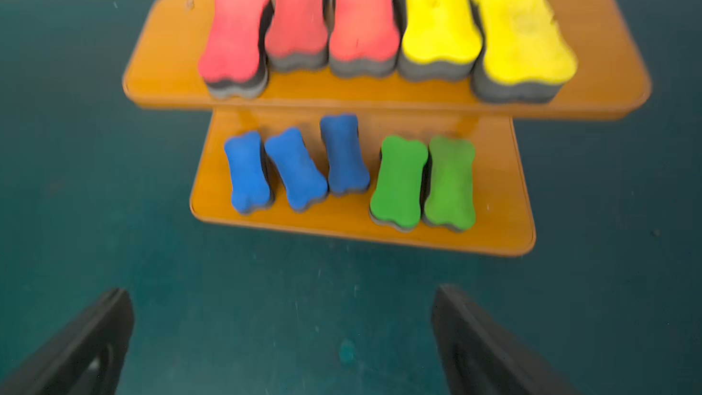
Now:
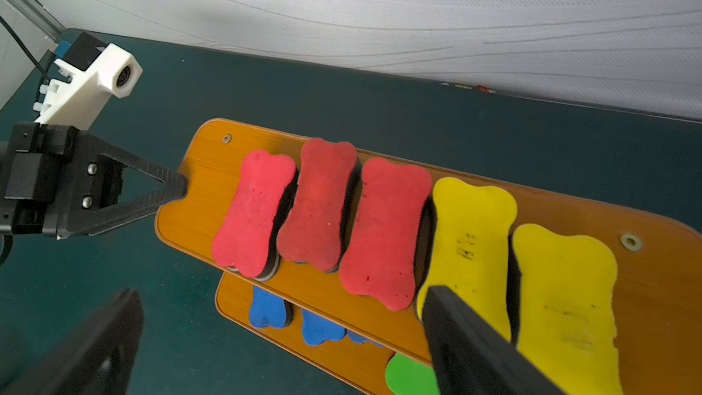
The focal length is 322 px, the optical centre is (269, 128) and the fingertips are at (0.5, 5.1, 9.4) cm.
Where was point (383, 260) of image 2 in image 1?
[367, 28]
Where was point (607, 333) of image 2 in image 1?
[546, 17]
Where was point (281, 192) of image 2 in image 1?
[260, 10]
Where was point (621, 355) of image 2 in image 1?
[558, 26]
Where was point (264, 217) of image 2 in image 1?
[248, 31]
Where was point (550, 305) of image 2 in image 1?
[505, 13]
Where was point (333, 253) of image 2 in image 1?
[322, 36]
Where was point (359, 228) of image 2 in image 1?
[340, 14]
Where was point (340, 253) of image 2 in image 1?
[328, 34]
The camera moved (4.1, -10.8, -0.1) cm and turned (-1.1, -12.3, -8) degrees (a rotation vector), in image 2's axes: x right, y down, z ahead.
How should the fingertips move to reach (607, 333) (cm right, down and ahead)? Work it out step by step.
In image 1: (546, 17)
Lens distortion: small
Corrected for the turn = (546, 17) rotated by (1.1, 12.3, 8) degrees = (718, 36)
Shift in y = 36 − 333 = -297 px
Pixels from centre = 36 − 128 = -92 px
Depth = (focal length × move down − pixels from centre × move ahead) ÷ shift = (322 × (-10.8) − (-92) × (-0.1)) ÷ (-297) = (-3477.6 − 9.2) ÷ (-297) = -3486.8 ÷ (-297) = 11.7 cm
Right of the camera ≈ 12.3 cm
Down from the camera ≈ 6.9 cm
From the fingertips = (right, down, depth) − fingertips = (12.3, 6.9, 11.7) − (0.5, 5.1, 9.4) = (11.8, 1.8, 2.3) cm
Between the fingers? no
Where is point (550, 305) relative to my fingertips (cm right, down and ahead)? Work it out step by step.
In image 1: (505, 13)
Lens distortion: small
Corrected for the turn = (505, 13) rotated by (1.1, 12.3, 8) degrees = (655, 27)
Shift in y = 27 − 305 = -278 px
Pixels from centre = 27 − 128 = -101 px
Depth = (focal length × move down − pixels from centre × move ahead) ÷ shift = (322 × (-10.8) − (-101) × (-0.1)) ÷ (-278) = (-3477.6 − 10.1) ÷ (-278) = -3487.7 ÷ (-278) = 12.5 cm
Right of the camera ≈ 10.9 cm
Down from the camera ≈ 6.4 cm
From the fingertips = (right, down, depth) − fingertips = (10.9, 6.4, 12.5) − (0.5, 5.1, 9.4) = (10.4, 1.3, 3.1) cm
Between the fingers? no
